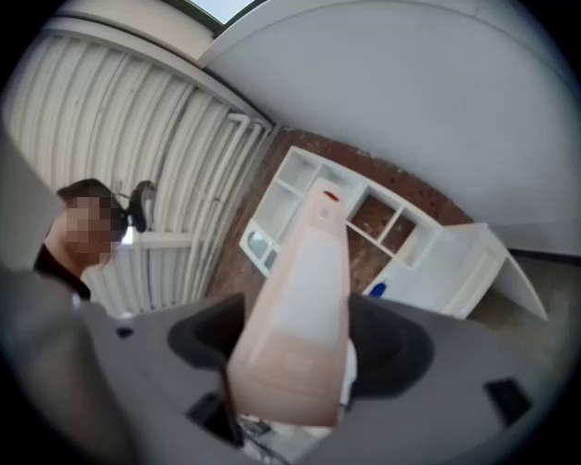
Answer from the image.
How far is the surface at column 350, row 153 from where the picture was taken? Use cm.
107.2
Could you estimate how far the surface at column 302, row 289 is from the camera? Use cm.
8.8
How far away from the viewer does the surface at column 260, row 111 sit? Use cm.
134.1
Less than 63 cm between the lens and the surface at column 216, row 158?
Nope
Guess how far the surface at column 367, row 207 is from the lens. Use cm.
101.0
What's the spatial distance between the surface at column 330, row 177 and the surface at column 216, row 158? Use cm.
141.0
